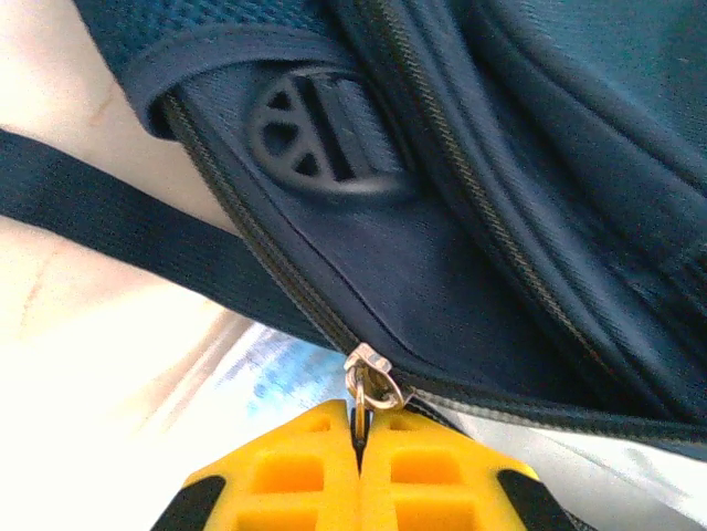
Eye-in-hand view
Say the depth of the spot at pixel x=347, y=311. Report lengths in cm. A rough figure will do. ~9 cm.
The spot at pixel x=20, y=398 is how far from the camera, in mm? ~134 mm.
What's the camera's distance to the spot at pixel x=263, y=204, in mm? ~93 mm.
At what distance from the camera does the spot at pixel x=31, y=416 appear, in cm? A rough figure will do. ~13 cm.
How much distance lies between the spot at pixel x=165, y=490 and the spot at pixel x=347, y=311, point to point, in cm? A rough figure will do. ~11 cm.
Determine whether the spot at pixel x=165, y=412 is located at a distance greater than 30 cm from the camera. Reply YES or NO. NO.
